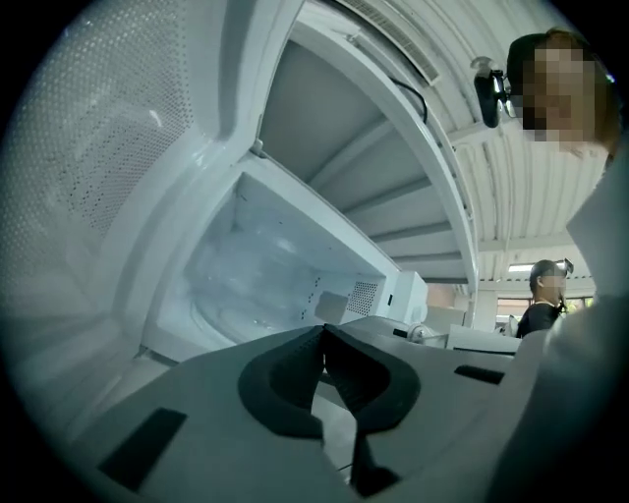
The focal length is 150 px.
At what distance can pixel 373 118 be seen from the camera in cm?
17.5

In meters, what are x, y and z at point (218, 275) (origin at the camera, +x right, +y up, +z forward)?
(-0.246, -0.059, 0.315)

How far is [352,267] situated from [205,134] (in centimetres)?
28.6

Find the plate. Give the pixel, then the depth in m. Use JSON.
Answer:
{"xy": [241, 299], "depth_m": 0.344}

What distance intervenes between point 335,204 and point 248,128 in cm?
35.3

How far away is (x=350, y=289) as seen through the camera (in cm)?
32.4

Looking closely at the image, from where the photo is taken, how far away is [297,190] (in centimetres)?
17.2

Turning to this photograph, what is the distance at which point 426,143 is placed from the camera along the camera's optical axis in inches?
6.28

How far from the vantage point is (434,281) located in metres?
0.583

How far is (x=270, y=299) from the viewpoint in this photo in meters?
0.388

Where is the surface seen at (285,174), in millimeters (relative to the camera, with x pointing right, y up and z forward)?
(-42, 93, 164)

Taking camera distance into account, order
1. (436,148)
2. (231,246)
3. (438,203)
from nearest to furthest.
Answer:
1. (436,148)
2. (438,203)
3. (231,246)

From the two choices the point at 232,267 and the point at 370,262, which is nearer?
the point at 370,262

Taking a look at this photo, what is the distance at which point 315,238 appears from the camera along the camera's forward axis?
23.7cm

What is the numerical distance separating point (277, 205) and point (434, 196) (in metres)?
0.306

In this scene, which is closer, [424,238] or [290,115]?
[290,115]

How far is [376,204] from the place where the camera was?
353 millimetres
